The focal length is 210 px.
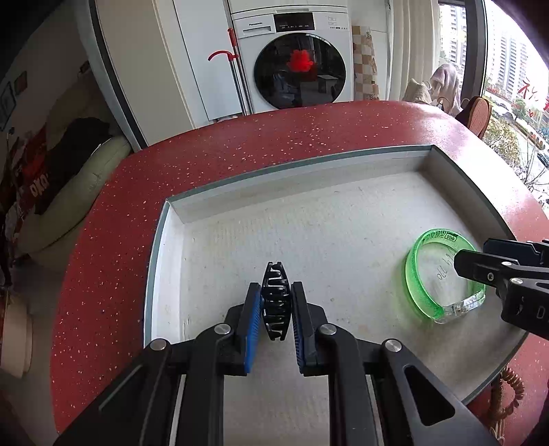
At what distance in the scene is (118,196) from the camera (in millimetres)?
272

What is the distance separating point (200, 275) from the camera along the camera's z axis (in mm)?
159

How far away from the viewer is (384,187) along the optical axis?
0.19m

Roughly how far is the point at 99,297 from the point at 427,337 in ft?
0.98

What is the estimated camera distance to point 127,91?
57.8cm

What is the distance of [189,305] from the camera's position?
0.14 metres

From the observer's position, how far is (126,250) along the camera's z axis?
0.640ft

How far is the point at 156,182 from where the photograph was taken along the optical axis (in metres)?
0.27

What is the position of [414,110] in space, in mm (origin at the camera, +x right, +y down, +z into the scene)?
(286, -256, 314)

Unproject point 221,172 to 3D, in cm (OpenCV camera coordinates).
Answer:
(-6.8, -7.7, 24.7)

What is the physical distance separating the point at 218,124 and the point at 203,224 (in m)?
0.26

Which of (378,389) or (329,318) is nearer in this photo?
(378,389)

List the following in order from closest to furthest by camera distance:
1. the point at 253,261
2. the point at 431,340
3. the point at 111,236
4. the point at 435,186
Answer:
the point at 431,340 → the point at 253,261 → the point at 435,186 → the point at 111,236

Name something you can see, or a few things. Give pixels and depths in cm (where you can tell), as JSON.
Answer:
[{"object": "sofa", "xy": [68, 192]}, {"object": "green translucent bangle", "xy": [443, 274]}, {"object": "washing machine", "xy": [295, 58], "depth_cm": 79.0}, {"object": "shallow grey tray", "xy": [295, 165], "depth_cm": 17.7}, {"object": "brown spiral hair tie", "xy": [511, 388]}]

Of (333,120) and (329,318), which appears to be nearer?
(329,318)

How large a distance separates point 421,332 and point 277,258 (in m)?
0.12

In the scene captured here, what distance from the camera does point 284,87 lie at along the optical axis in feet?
3.04
